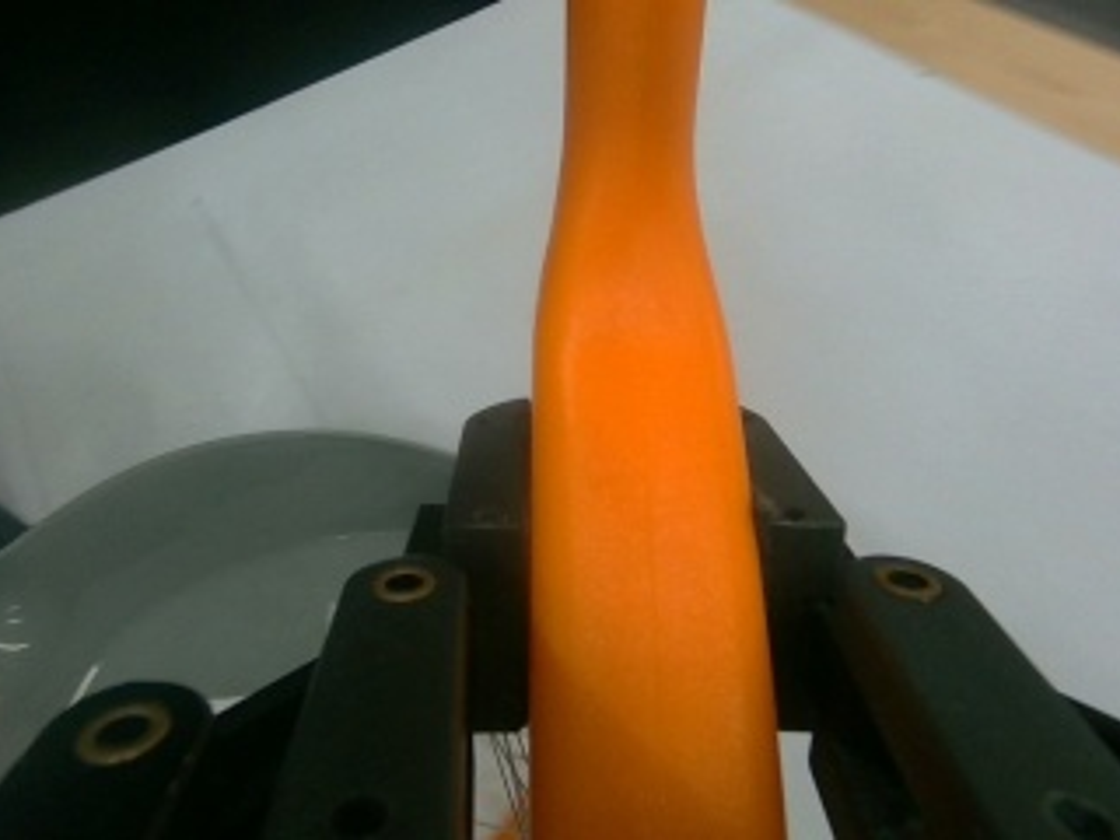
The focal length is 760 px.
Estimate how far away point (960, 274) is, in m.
0.265
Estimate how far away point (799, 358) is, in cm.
25.2
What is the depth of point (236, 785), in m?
0.062
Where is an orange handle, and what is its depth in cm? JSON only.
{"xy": [652, 694], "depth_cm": 6.9}
